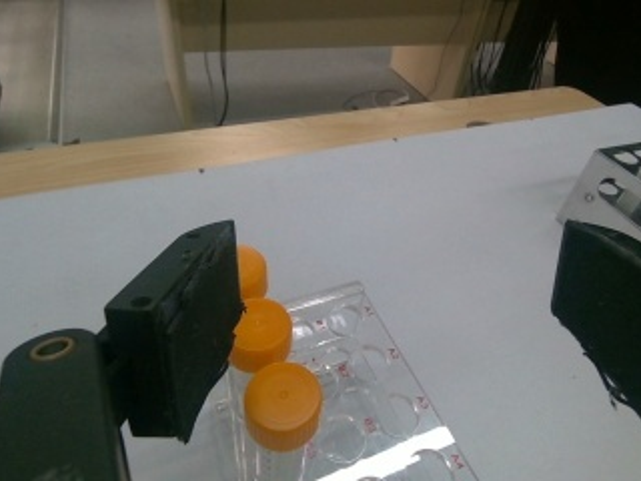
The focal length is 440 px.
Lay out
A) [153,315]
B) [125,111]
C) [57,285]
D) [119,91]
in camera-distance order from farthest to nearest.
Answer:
[119,91] → [125,111] → [57,285] → [153,315]

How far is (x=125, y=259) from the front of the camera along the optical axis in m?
0.307

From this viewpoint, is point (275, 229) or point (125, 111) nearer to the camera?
point (275, 229)

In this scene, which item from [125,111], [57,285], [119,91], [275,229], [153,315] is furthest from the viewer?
[119,91]

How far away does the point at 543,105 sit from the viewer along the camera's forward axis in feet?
1.971

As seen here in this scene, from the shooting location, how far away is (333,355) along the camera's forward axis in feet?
0.605

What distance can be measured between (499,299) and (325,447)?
0.650 ft

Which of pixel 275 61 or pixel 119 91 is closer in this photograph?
pixel 119 91

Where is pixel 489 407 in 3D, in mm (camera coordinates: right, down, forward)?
(98, 96, 243)

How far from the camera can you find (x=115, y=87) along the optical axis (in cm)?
194.8

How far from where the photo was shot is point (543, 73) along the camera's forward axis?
4.901 ft

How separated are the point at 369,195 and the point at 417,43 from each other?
4.977 ft

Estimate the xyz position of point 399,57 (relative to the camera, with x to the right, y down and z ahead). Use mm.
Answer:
(417, -958, 2245)

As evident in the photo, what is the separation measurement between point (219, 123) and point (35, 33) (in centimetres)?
132.8

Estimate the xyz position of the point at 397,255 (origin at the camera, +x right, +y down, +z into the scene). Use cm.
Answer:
(5.9, 1.1, 33.0)

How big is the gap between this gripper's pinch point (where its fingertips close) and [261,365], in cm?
5.1

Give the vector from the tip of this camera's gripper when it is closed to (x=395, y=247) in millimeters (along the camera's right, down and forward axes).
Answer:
(41, 3, 225)

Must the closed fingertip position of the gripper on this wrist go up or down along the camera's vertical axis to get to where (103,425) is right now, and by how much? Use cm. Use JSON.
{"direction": "down", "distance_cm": 1.9}

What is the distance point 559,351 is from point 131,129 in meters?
1.751

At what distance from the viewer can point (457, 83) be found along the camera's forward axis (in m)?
1.829

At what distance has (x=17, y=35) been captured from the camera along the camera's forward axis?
2249mm

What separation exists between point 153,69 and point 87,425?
2346 mm

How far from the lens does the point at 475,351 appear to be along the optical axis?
10.68 inches

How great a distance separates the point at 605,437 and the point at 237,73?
220.3 cm

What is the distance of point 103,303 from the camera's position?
27.9 centimetres

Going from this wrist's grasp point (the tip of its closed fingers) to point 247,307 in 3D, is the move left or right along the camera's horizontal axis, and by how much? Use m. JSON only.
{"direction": "left", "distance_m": 0.040}

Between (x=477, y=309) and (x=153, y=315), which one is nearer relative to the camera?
(x=153, y=315)
